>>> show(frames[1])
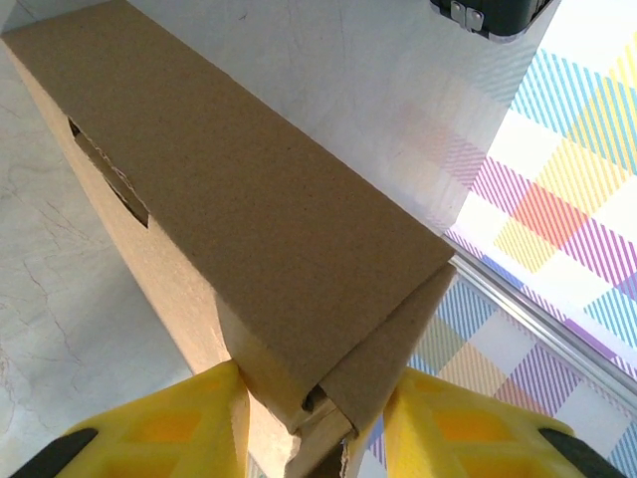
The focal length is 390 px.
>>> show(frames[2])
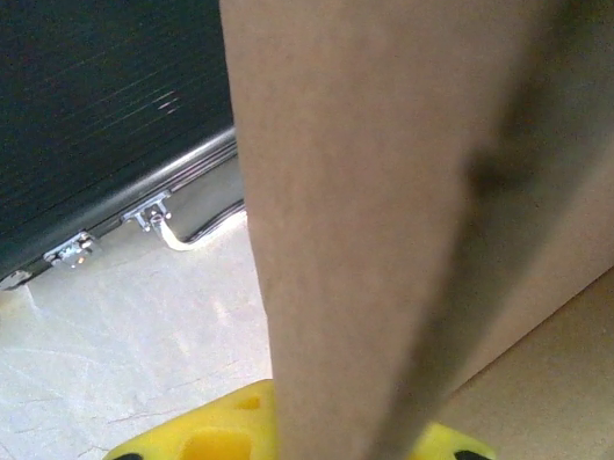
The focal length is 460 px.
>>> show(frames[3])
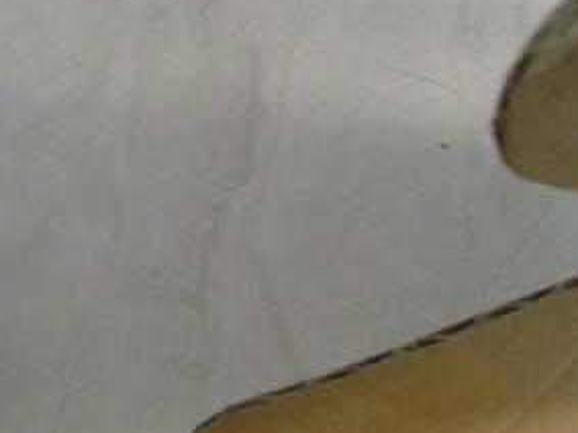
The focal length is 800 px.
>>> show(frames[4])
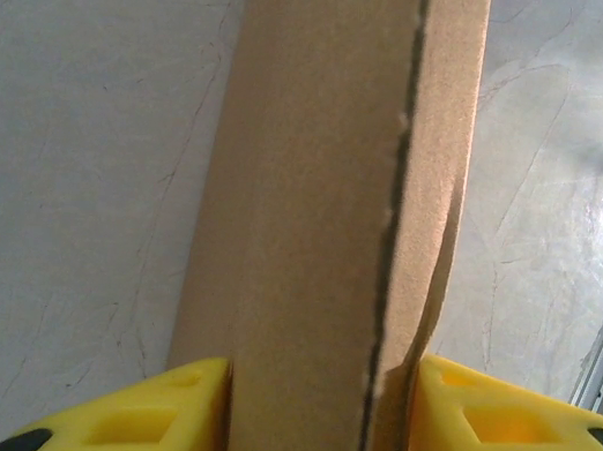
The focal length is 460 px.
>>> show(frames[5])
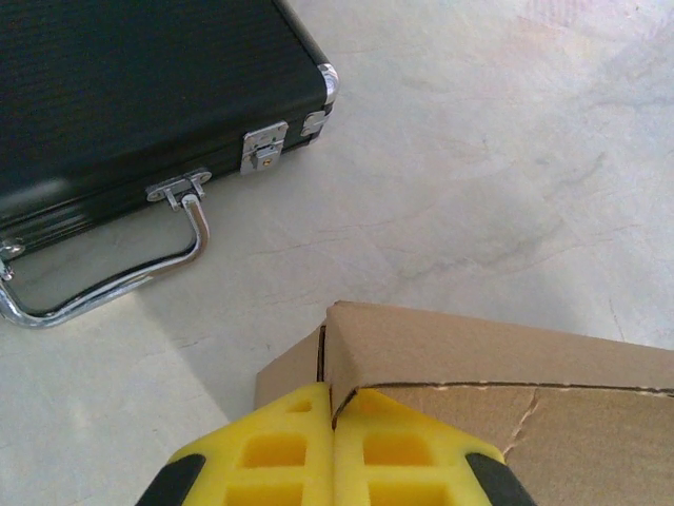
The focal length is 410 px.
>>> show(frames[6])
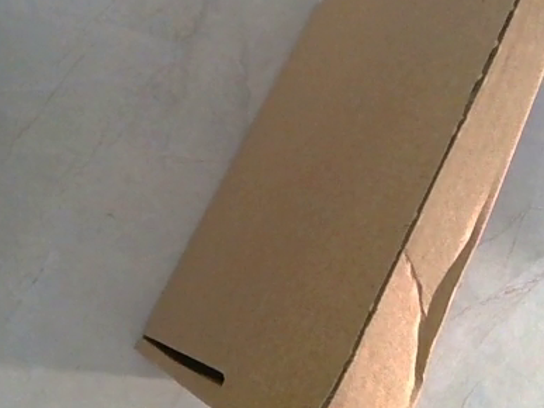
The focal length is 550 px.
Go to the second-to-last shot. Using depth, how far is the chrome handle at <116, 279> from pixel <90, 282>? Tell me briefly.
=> Somewhere around 1.8 centimeters.
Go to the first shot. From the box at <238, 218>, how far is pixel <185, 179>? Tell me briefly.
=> Close to 1.7 centimeters.
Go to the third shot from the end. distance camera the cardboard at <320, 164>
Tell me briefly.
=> Somewhere near 7.8 centimeters.
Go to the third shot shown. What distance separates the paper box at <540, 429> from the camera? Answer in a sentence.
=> The camera is 9.0 centimeters from the paper box at <540, 429>.
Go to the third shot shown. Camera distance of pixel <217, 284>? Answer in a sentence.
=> I'd say 34.1 centimeters.
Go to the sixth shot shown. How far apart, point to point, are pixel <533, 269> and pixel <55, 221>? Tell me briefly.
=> Somewhere around 25.0 centimeters.
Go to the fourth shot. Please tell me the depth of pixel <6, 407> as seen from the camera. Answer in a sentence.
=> Its depth is about 18.5 centimeters.
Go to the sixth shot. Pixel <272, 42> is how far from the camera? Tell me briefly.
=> Depth: 29.4 centimeters.
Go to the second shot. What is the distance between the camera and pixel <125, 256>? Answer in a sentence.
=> Pixel <125, 256> sits about 30.0 centimeters away.
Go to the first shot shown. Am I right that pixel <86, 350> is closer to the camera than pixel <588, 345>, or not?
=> Yes
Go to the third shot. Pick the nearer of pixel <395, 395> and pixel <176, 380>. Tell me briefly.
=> pixel <395, 395>
